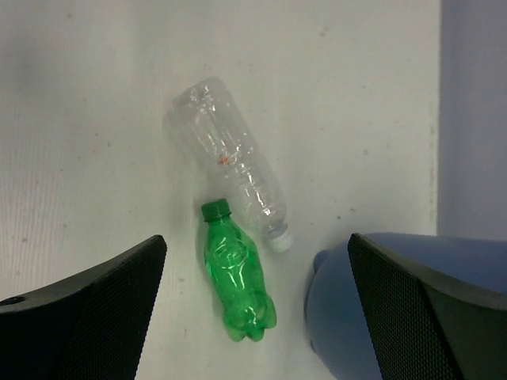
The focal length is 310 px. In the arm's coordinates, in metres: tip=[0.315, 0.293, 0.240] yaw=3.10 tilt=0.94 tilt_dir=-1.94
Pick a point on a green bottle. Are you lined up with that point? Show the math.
Green bottle: pixel (231, 256)
Going straight down, the gripper lands at: (177, 209)
Error right in the image ≈ 0.049 m
Error up in the image ≈ -0.050 m
Image right, in the arm's axes = (cos(yaw), sin(yaw)) = (cos(3.10), sin(3.10)) = (-0.999, 0.042)
Image up, in the arm's axes = (-sin(yaw), cos(yaw)) = (-0.042, -0.999)
Move = error right × image right + error up × image up = 0.049 × (-0.999, 0.042) + (-0.050) × (-0.042, -0.999) = (-0.047, 0.052) m
Goal = tip + move = (0.315, 0.293) + (-0.047, 0.052) = (0.268, 0.345) m
Distance to move = √((-0.047)² + 0.052²) = 0.070 m
Lined up (within 0.02 m)? 0.070 ≥ 0.02, so no
